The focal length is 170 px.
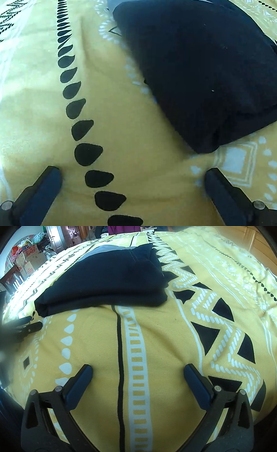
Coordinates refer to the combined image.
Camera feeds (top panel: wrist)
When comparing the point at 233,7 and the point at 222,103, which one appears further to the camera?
the point at 233,7

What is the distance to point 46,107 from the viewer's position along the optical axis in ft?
0.370

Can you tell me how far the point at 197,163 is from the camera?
3.92 inches

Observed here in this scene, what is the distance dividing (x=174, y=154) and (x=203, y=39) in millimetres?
106

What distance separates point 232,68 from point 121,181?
0.379 feet

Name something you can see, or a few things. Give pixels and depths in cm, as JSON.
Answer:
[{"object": "folded dark navy garment", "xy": [213, 65], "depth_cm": 11.8}, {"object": "yellow patterned bedspread", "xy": [10, 79], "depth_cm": 12.6}]

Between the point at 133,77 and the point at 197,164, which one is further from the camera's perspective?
the point at 133,77

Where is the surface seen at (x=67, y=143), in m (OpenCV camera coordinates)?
(-0.044, 0.018, 0.099)

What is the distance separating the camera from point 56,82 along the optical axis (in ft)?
0.420

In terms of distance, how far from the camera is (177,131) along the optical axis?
0.110 metres

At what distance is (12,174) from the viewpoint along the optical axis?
79 mm

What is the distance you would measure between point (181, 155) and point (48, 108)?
0.098m

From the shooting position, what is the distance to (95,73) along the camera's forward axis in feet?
0.455

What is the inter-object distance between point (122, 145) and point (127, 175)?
0.020 m

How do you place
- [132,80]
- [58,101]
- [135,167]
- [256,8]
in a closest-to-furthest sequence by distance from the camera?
[135,167] < [58,101] < [132,80] < [256,8]

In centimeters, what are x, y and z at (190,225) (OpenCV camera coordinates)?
(2.9, 6.1, 7.6)

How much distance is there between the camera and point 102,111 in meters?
0.116

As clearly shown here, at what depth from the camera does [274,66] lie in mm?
142
